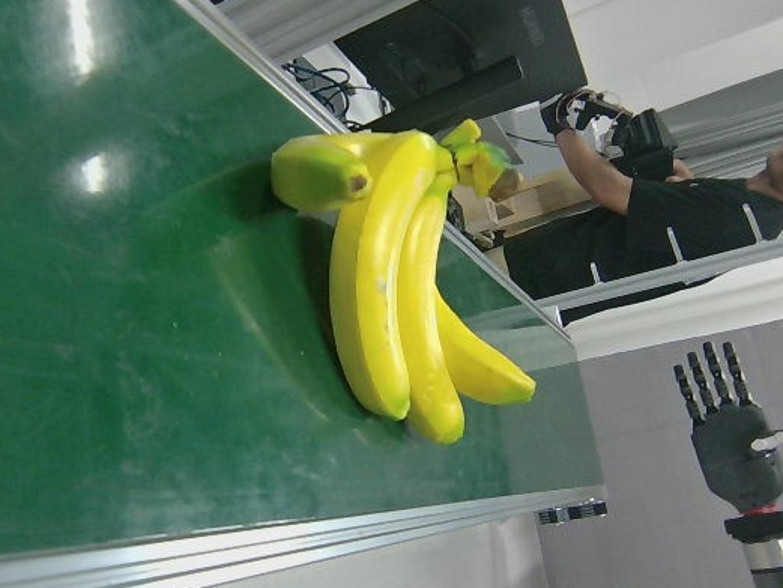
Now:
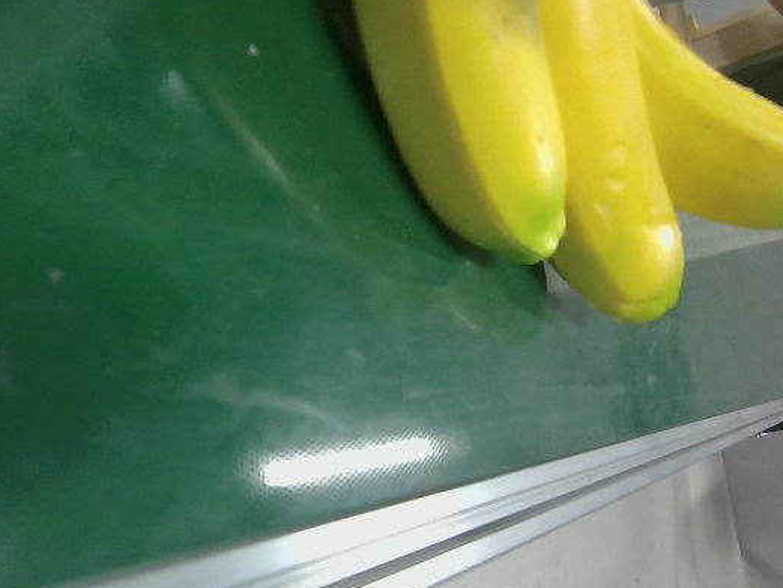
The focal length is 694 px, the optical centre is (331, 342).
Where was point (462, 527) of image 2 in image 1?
[266, 548]
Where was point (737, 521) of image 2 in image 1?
out of view
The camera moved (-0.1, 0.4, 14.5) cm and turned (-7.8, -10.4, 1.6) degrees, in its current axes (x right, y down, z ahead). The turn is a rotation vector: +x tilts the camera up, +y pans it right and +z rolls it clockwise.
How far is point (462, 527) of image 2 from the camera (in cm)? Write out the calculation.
Same point in image 1: (266, 548)
Lens distortion: small
Without the rotation = (266, 548) rotated by (7.8, 10.4, -1.6) degrees = (397, 448)
Parallax in y = 448 − 527 = -79 px
Pixels from centre = 448 − 342 = 106 px
Depth = (focal length × move down − pixels from centre × move ahead) ÷ parallax = (694 × 0.4 − 106 × 14.5) ÷ (-79) = (277.6 − 1537) ÷ (-79) = -1259.4 ÷ (-79) = 15.9 cm
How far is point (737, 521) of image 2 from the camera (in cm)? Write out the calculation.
Same point in image 1: out of view, so can't triangulate
Depth ≈ 132.7 cm
